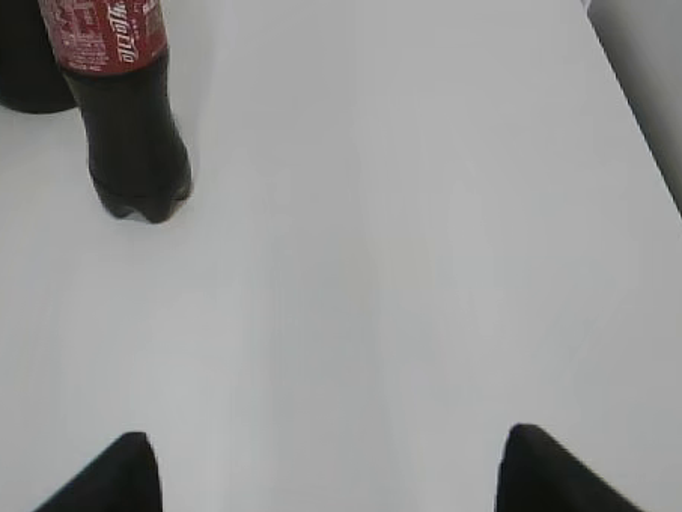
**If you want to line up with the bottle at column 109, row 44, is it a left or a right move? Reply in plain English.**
Left for the bottle at column 109, row 44.

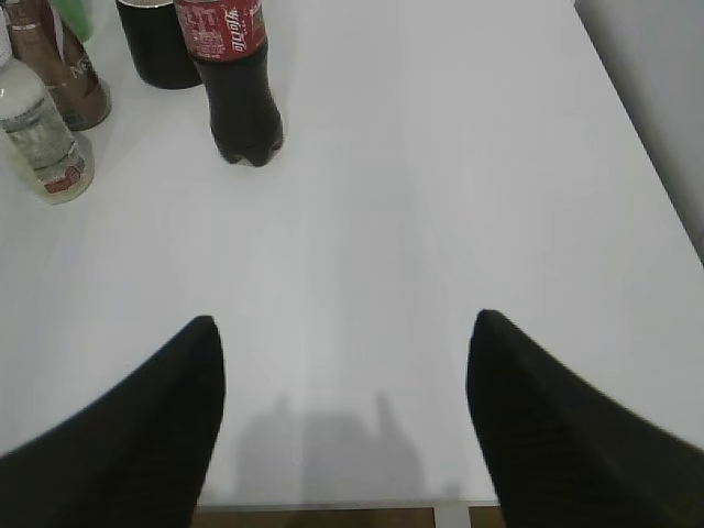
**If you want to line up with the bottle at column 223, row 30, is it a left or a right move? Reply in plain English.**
Left for the bottle at column 223, row 30.

